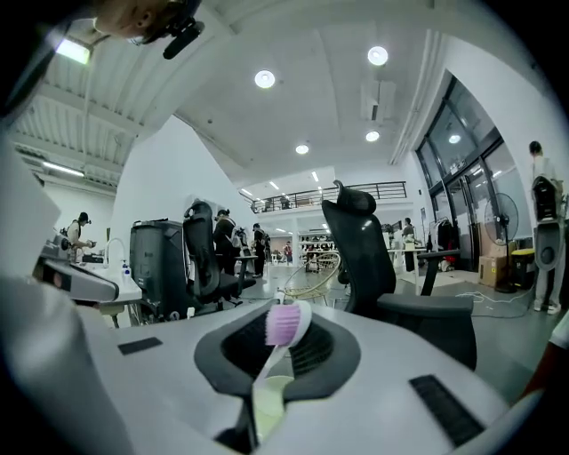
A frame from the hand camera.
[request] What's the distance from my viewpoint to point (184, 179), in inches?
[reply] 88.2 inches
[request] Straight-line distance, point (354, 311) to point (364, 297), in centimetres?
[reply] 7.0 centimetres
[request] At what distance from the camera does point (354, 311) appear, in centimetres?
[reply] 41.5 centimetres
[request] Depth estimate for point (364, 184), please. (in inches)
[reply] 193.3 inches
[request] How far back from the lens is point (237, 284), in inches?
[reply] 41.6 inches
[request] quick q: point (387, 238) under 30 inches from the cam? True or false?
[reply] False
